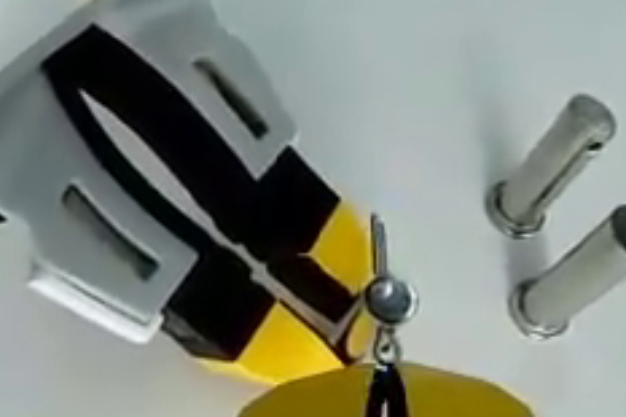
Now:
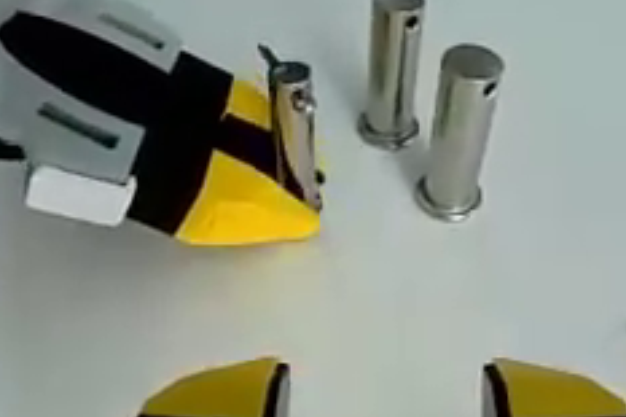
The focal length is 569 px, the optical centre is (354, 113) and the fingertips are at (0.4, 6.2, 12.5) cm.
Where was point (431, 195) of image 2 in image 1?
[526, 304]
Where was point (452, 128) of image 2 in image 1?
[579, 263]
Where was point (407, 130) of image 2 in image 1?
[532, 224]
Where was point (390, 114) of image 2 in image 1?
[527, 203]
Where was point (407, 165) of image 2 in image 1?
[516, 261]
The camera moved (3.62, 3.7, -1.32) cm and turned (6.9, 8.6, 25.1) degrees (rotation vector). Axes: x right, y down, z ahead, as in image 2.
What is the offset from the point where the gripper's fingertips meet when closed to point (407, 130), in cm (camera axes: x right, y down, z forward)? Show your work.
In image 1: (532, 224)
Lens distortion: small
With the camera's turn undone = (532, 224) rotated by (-6.9, -8.6, -25.1) degrees = (491, 222)
Shift in y = 222 − 130 = 92 px
Pixels from centre = 222 − 113 = 109 px
Depth = (focal length × move down − pixels from centre × move ahead) / shift = (569 × 3.7 − 109 × (-1.32)) / 92 = (2105.3 − (-143.88)) / 92 = 2249.18 / 92 = 24.4 cm
Right of the camera = (x − centre x) × depth / focal length = (407 − 354) × 24.4 / 569 = 2.3 cm
Down from the camera = (y − centre y) × depth / focal length = (130 − 113) × 24.4 / 569 = 0.7 cm
Offset = (right, down, depth) − fingertips = (2.3, 0.7, 24.4) − (0.4, 6.2, 12.5) = (1.9, -5.5, 11.9) cm
Is that point where the fingertips would close? no
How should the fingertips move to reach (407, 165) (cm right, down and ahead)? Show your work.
In image 1: (516, 261)
Lens distortion: small
With the camera's turn undone = (516, 261) rotated by (-6.9, -8.6, -25.1) degrees = (494, 262)
Shift in y = 262 − 165 = 97 px
Pixels from centre = 262 − 113 = 149 px
Depth = (focal length × move down − pixels from centre × move ahead) / shift = (569 × 3.7 − 149 × (-1.32)) / 97 = (2105.3 − (-196.68)) / 97 = 2301.98 / 97 = 23.7 cm
Right of the camera = (x − centre x) × depth / focal length = (407 − 354) × 23.7 / 569 = 2.2 cm
Down from the camera = (y − centre y) × depth / focal length = (165 − 113) × 23.7 / 569 = 2.2 cm
Offset = (right, down, depth) − fingertips = (2.2, 2.2, 23.7) − (0.4, 6.2, 12.5) = (1.8, -4.0, 11.2) cm
Is that point where the fingertips would close? no
